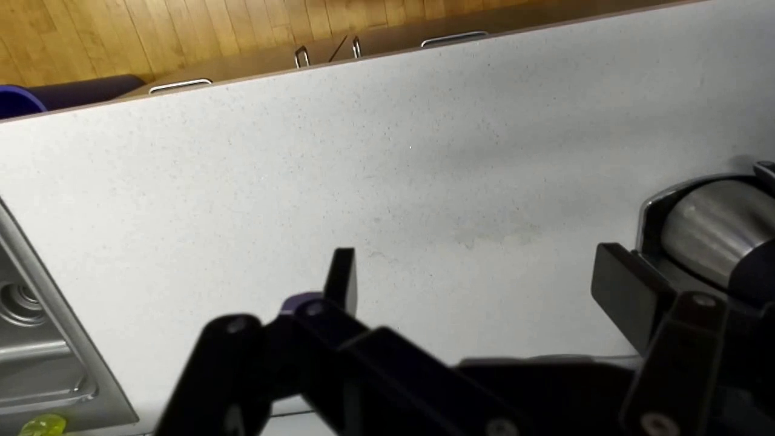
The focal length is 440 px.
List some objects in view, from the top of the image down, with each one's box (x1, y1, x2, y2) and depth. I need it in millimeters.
blue trash bin: [0, 74, 145, 119], 987 mm
stainless steel kettle: [661, 179, 775, 306], 581 mm
stainless steel sink: [0, 201, 137, 435], 898 mm

